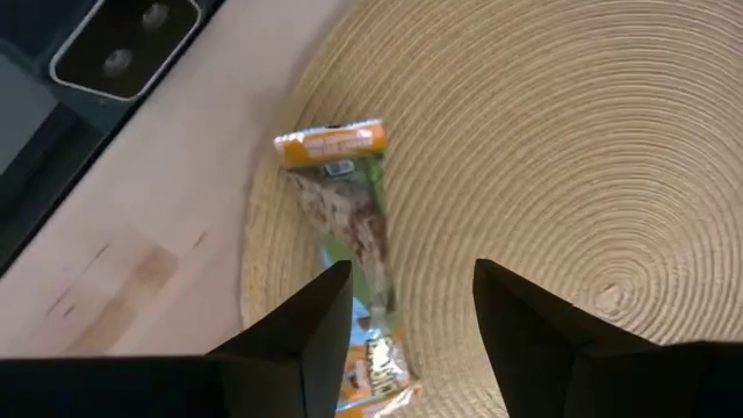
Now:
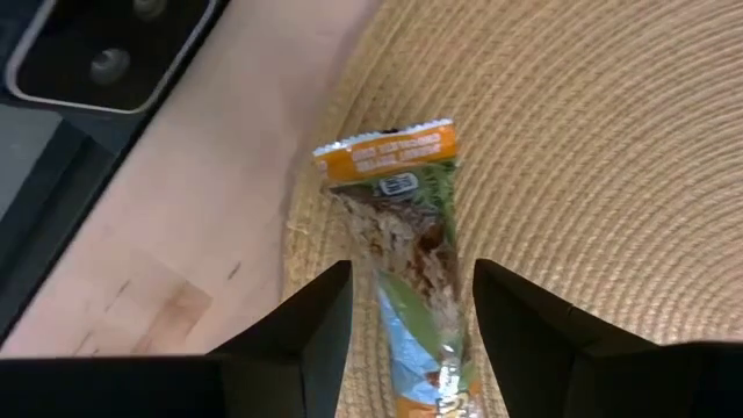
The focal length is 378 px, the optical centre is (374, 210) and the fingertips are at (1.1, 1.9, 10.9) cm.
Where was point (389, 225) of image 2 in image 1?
[332, 198]
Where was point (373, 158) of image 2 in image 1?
[321, 147]
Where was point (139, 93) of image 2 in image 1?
[134, 85]
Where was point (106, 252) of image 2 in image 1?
[88, 220]
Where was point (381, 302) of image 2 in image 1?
[323, 260]
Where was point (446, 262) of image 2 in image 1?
[375, 229]
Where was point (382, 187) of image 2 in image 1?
[327, 169]
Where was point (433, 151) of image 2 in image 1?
[367, 144]
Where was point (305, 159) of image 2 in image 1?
[267, 146]
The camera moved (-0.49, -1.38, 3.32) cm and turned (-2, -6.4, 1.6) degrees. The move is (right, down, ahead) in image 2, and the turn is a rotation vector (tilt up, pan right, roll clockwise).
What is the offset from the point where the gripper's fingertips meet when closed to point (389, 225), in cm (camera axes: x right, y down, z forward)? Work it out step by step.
In image 1: (332, 198)
Lens distortion: small
With the camera's turn undone = (332, 198) rotated by (2, 6.4, -1.6) degrees = (374, 185)
Disparity in y = 185 - 225 = -40 px
Pixels from centre = 185 - 210 = -25 px
Depth = (focal length * move down - pixels from centre * move ahead) / disparity = (378 * (-1.38) - (-25) * 3.32) / (-40) = (-521.64 - (-83)) / (-40) = -438.64 / (-40) = 11.0 cm
Right of the camera = (x - centre x) * depth / focal length = (389 - 374) * 11.0 / 378 = 0.4 cm
Down from the camera = (y - centre y) * depth / focal length = (225 - 210) * 11.0 / 378 = 0.4 cm
Offset = (right, down, depth) - fingertips = (0.4, 0.4, 11.0) - (1.1, 1.9, 10.9) = (-0.7, -1.5, 0.1) cm
If I closed now, would that point be between the fingertips? maybe
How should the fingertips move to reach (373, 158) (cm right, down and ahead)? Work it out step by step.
In image 1: (321, 147)
Lens distortion: small
With the camera's turn undone = (321, 147) rotated by (2, 6.4, -1.6) degrees = (361, 135)
Disparity in y = 135 - 158 = -23 px
Pixels from centre = 135 - 210 = -75 px
Depth = (focal length * move down - pixels from centre * move ahead) / disparity = (378 * (-1.38) - (-75) * 3.32) / (-23) = (-521.64 - (-249)) / (-23) = -272.64 / (-23) = 11.9 cm
Right of the camera = (x - centre x) * depth / focal length = (373 - 374) * 11.9 / 378 = 0.0 cm
Down from the camera = (y - centre y) * depth / focal length = (158 - 210) * 11.9 / 378 = -1.6 cm
Offset = (right, down, depth) - fingertips = (0.0, -1.6, 11.9) - (1.1, 1.9, 10.9) = (-1.1, -3.5, 1.0) cm
If I closed now, would that point be between the fingertips? no
